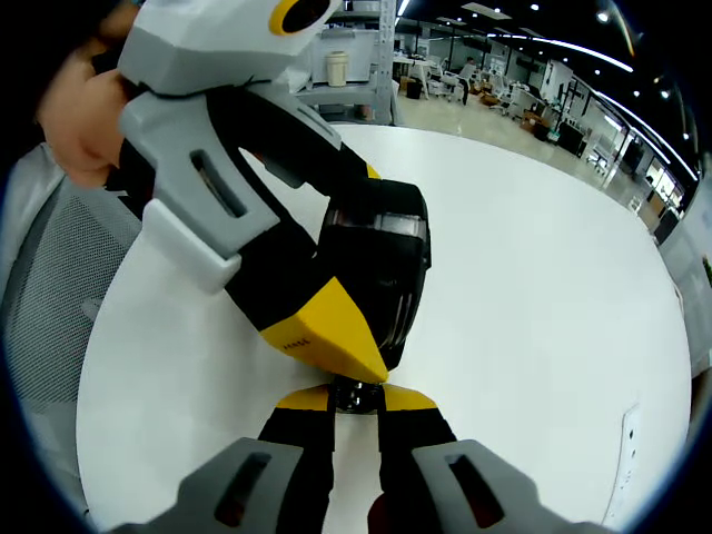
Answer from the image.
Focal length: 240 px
The distance between the camera and the surface at (272,94) comes out to 0.086 m.
With the surface at (456,396) set to zero depth, the surface at (303,205) sits at 0.094 m.
The distance between the lens and the case at (378,261) is 0.083 m.
The depth of the surface at (452,263) is 0.178 m.
The distance from the surface at (303,205) to the case at (378,261) is 0.158 m.
Seen from the camera, of the surface at (453,239) and the surface at (465,362) the further one is the surface at (453,239).
The depth of the surface at (362,86) is 0.704 m.
distance from the surface at (452,263) to the surface at (272,94) is roughly 0.170 m
